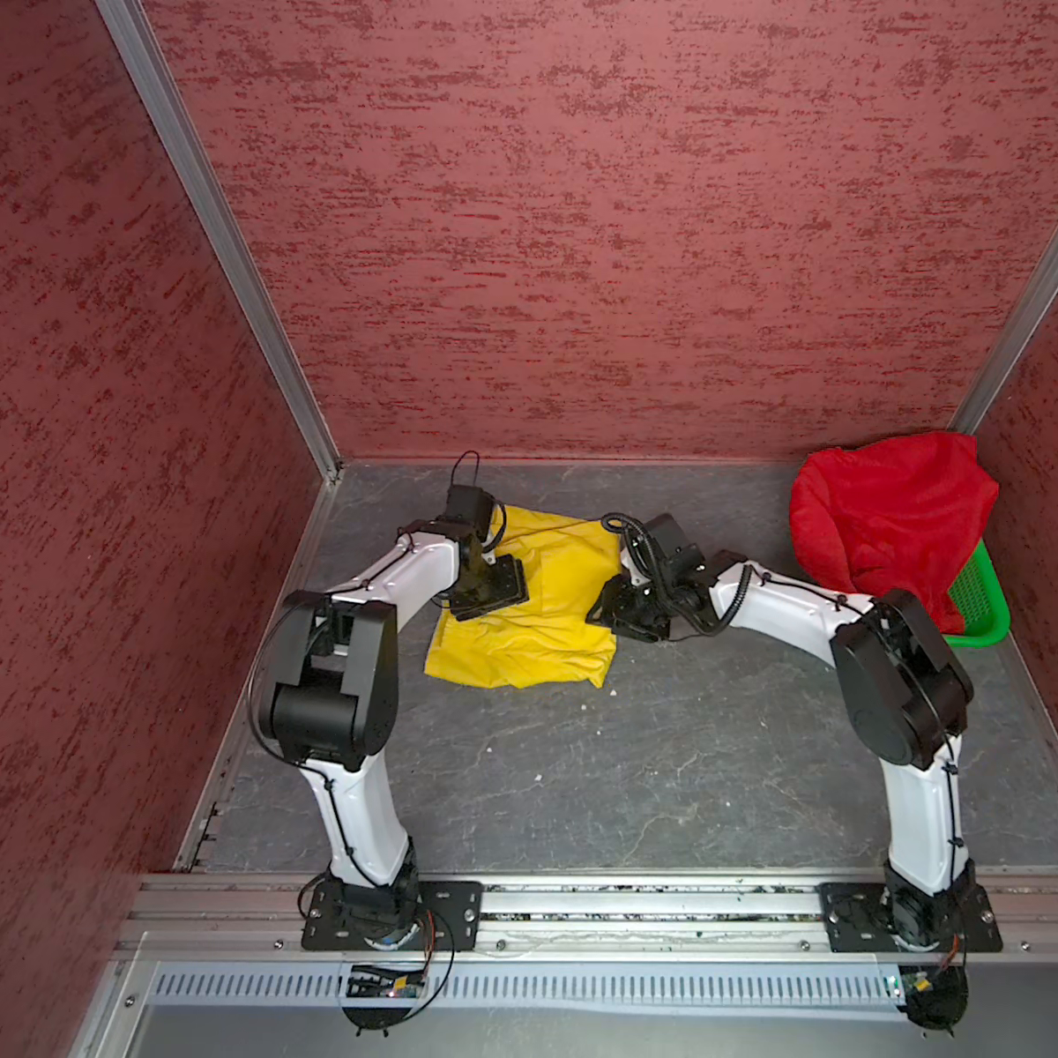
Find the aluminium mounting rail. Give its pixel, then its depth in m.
(1043, 914), 0.770 m
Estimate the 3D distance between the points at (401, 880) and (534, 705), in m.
0.302
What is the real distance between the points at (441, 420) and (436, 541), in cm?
55.8
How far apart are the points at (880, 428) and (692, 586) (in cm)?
68.6
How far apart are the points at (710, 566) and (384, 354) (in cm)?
69.8
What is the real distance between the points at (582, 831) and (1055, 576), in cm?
78.9
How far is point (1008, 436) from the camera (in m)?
1.086
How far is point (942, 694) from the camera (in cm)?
54.4
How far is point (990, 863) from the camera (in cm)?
80.1
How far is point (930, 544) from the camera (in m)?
1.025
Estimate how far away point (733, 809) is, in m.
0.837
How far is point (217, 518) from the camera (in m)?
0.916
